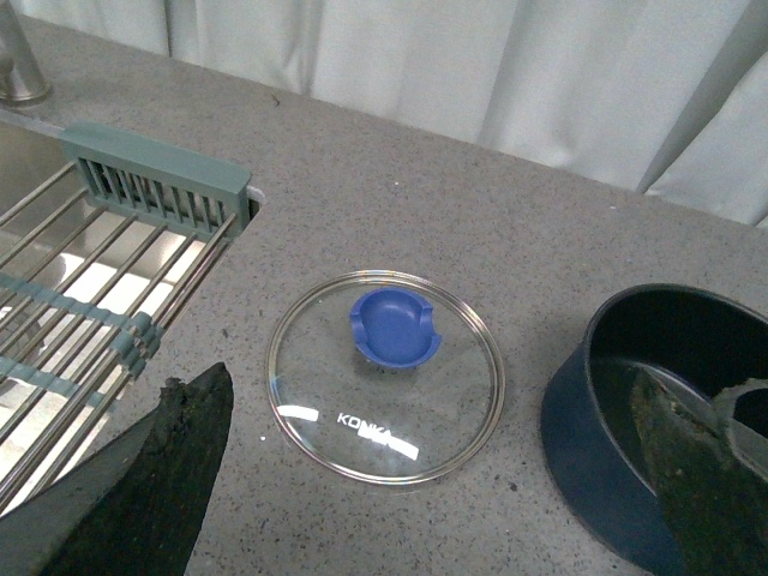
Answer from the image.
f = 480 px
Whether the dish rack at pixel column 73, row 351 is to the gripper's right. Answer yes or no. no
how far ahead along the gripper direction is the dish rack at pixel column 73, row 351 roughly 24.8 cm
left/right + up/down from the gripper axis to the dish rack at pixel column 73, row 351 left: 27.3 cm and down: 17.5 cm
